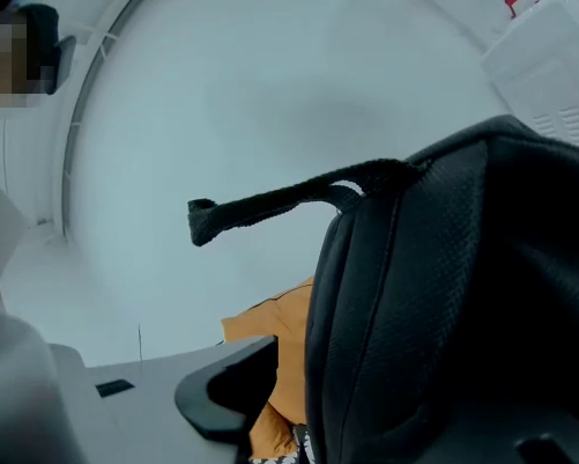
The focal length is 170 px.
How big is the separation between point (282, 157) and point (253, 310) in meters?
0.421

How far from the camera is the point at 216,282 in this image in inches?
25.87

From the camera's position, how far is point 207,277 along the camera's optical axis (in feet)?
2.188

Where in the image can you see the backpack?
[495, 300]

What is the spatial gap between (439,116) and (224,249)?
75.9cm

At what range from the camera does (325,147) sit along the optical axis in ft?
1.408

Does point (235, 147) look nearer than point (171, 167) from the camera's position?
Yes

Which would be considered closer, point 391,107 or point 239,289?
point 391,107

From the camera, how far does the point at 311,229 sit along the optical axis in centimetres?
48.8

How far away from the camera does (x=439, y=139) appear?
1.064 ft

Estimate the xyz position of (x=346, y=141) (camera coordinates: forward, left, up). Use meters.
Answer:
(0.408, -0.139, 0.232)

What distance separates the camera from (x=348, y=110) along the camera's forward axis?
0.388 metres

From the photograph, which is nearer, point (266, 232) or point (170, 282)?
point (266, 232)

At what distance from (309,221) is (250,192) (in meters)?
0.199

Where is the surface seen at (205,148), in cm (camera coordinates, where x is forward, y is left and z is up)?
(54.6, 28.6, 28.1)

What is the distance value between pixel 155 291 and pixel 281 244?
864 mm

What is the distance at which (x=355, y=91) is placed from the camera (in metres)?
0.370

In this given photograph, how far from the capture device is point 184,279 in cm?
72.5
